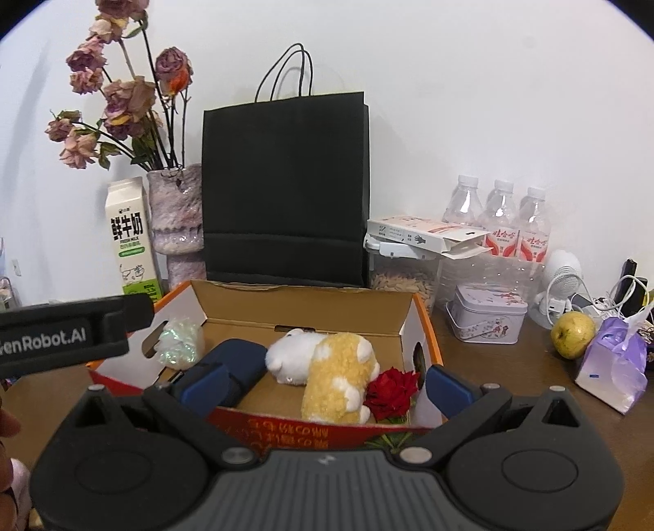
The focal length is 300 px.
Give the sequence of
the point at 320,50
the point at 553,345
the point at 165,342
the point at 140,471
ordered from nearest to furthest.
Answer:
the point at 140,471
the point at 165,342
the point at 553,345
the point at 320,50

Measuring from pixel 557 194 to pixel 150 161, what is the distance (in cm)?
70.2

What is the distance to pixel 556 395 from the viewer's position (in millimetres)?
71

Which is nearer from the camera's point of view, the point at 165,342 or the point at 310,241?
the point at 165,342

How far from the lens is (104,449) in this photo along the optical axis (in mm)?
46

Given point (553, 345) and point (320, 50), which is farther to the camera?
point (320, 50)

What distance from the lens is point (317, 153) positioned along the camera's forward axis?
365 millimetres

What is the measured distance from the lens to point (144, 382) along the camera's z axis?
293 millimetres

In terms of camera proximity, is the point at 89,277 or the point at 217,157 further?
the point at 89,277

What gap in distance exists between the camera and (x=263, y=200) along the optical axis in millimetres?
412

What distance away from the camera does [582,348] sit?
0.30 metres

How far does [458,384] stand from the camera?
0.10m

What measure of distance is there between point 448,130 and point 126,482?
526 millimetres

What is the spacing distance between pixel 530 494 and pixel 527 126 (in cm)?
54.0

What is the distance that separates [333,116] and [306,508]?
0.39m

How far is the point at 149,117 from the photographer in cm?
35.4

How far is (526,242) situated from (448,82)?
0.29 metres

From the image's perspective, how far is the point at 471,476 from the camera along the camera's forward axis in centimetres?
4.6

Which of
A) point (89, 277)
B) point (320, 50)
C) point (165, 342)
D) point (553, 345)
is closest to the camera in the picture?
point (165, 342)

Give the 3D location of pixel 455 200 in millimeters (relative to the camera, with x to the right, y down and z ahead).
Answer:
(201, -149, 435)

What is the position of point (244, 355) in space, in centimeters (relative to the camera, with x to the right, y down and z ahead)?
(-9.4, 6.8, 32.7)

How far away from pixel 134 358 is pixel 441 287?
444mm

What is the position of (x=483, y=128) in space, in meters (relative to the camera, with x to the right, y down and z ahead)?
(0.250, -0.269, 0.389)
